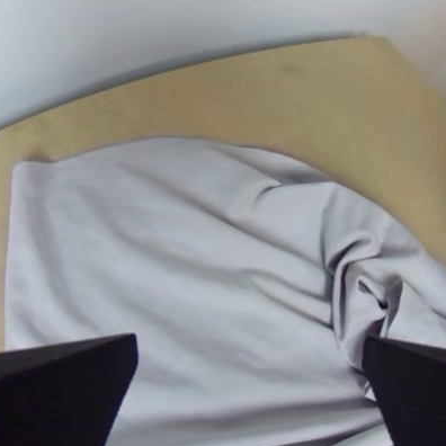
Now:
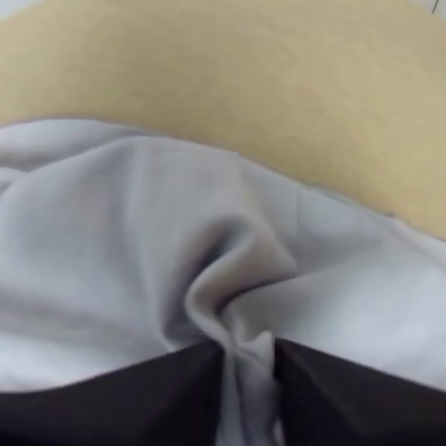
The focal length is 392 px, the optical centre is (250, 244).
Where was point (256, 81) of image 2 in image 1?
[363, 157]
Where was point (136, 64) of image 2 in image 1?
[308, 130]
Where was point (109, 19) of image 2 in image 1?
[288, 90]
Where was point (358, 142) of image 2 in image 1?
[405, 202]
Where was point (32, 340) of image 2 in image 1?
[278, 254]
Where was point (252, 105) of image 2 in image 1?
[361, 171]
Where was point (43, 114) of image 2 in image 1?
[266, 145]
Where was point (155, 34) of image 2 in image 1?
[314, 111]
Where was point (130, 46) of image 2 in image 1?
[303, 116]
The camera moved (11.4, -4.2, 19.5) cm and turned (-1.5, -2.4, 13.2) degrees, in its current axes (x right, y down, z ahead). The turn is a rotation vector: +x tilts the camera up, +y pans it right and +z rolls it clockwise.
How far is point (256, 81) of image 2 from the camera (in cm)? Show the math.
In image 1: (363, 157)
Lens distortion: too large to triangulate
Depth by eye ≈ 21.5 cm
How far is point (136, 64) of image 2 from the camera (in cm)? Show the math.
In image 1: (308, 130)
Lens distortion: too large to triangulate
Depth by eye ≈ 20.1 cm
